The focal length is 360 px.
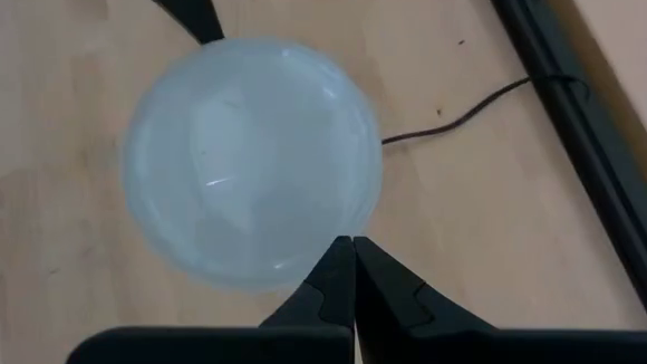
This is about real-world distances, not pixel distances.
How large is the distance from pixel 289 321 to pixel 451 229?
0.826ft

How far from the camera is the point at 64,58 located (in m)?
0.32

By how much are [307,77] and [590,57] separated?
326 millimetres

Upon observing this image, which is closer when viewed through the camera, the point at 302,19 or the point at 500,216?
the point at 500,216

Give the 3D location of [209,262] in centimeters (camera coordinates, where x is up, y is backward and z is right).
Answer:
(-2.7, -11.8, -3.8)

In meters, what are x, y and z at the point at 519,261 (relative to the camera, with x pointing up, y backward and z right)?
(-0.062, -0.283, 0.152)

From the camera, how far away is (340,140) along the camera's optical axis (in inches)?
4.94

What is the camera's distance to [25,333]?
10.26 inches

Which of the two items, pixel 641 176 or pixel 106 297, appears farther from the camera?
pixel 641 176

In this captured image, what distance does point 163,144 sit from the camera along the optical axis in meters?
0.12

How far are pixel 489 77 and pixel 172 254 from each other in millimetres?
303

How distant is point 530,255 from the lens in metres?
0.28

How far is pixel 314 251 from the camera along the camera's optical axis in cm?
12.0

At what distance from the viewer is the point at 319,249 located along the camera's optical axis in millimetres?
120

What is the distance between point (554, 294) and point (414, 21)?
255 mm

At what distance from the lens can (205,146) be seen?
122 mm

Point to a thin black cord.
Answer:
(474,111)
